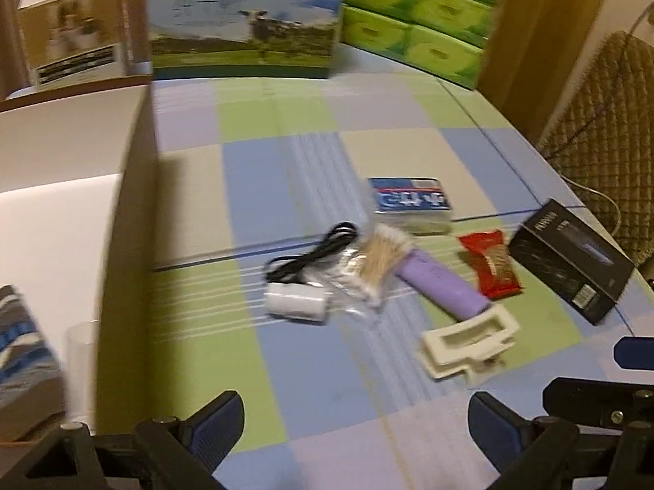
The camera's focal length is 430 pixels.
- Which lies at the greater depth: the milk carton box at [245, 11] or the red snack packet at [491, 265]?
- the milk carton box
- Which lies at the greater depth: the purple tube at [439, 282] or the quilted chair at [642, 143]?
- the quilted chair
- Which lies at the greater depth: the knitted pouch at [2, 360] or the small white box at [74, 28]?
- the small white box
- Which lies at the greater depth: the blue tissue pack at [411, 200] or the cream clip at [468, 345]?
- the blue tissue pack
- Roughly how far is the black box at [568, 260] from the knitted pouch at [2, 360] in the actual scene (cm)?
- 49.2 cm
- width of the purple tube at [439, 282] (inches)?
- 1.3 in
